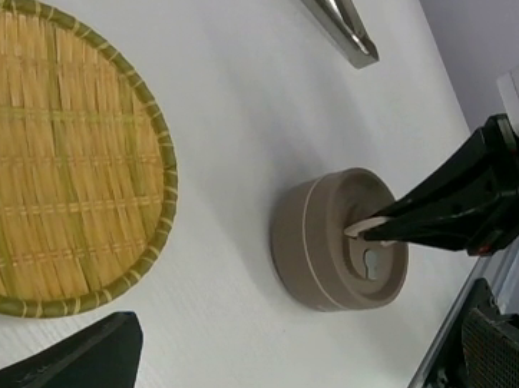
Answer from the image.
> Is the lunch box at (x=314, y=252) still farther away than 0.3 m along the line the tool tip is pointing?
No
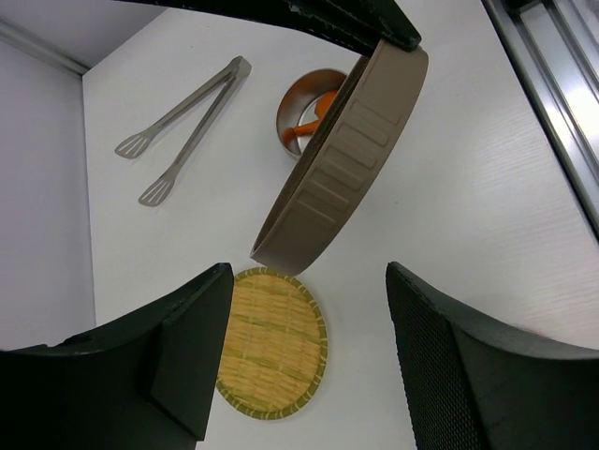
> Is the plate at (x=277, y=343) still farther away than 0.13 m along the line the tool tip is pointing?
No
